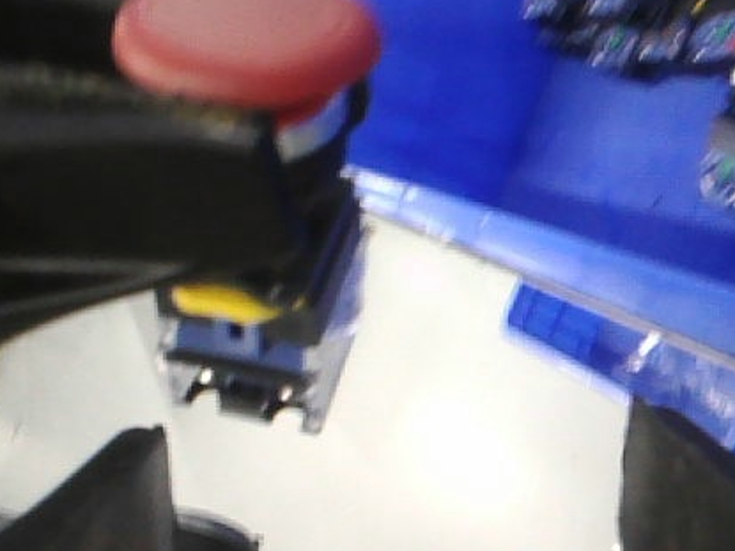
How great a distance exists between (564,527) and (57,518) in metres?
1.468

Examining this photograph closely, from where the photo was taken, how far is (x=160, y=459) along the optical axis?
0.359ft

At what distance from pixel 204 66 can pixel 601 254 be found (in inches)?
6.30

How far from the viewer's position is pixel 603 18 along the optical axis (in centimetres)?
49.7

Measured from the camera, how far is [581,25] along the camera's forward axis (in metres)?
0.543

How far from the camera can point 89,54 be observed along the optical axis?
0.516 ft

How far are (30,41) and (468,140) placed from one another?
1.512ft

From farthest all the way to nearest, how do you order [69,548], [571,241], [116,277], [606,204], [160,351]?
[606,204], [571,241], [160,351], [116,277], [69,548]

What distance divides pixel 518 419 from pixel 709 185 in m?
1.303

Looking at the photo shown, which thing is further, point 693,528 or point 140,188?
point 140,188

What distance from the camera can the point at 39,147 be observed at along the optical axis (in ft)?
0.391

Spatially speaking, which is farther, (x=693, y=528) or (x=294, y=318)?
(x=294, y=318)

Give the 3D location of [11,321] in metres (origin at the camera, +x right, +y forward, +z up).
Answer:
(-0.056, 0.139, -0.007)

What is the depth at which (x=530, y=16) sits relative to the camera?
548 mm

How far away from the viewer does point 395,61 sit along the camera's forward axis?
22.34 inches

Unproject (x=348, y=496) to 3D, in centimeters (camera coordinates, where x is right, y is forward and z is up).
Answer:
(-4.4, 200.3, -50.1)

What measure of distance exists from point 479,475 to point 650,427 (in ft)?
5.330

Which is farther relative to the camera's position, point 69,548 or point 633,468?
point 633,468

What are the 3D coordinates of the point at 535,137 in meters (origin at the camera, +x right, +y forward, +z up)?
(0.115, 0.593, 0.095)

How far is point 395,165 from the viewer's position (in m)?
0.581

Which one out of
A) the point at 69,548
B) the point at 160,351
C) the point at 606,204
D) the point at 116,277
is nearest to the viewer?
the point at 69,548

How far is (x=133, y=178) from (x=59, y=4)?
5.2cm

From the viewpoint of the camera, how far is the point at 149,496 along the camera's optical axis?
0.107 metres
